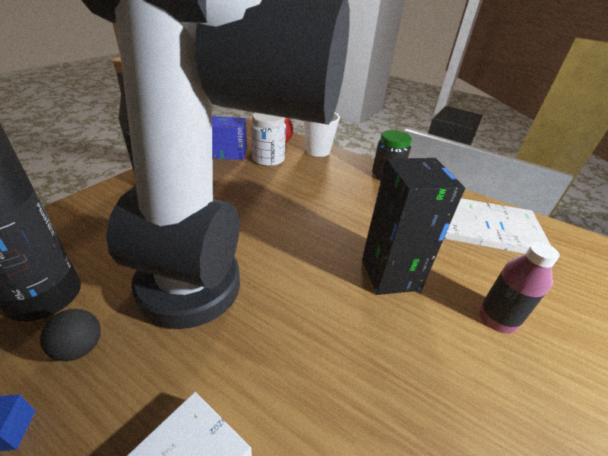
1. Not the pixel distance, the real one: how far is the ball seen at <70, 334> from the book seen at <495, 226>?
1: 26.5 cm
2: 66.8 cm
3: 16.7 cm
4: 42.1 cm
2: 66.8 cm
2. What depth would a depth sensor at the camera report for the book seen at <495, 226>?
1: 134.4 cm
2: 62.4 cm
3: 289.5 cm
2: 62.4 cm
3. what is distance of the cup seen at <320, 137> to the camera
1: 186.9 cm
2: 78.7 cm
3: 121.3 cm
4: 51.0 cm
2: 78.7 cm
